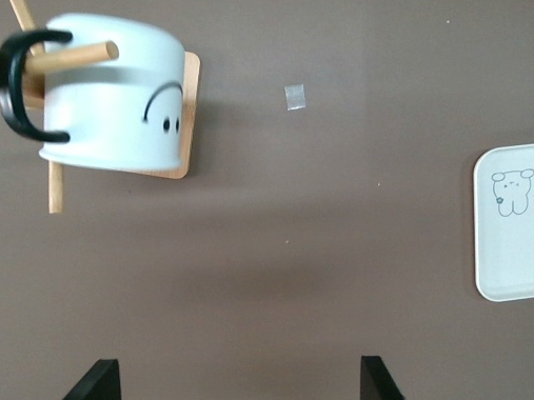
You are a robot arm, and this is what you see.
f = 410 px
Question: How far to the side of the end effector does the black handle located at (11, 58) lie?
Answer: I'd say 12.2 centimeters to the left.

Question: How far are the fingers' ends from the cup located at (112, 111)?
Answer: 16.8 centimeters from the fingertips.

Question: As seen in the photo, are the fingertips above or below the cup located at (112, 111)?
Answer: The fingertips appear below the cup located at (112, 111) in the photo.

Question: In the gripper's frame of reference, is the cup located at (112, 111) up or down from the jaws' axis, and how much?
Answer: The gripper should go 11.6 centimeters up.

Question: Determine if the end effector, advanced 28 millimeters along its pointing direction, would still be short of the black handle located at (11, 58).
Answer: Yes.

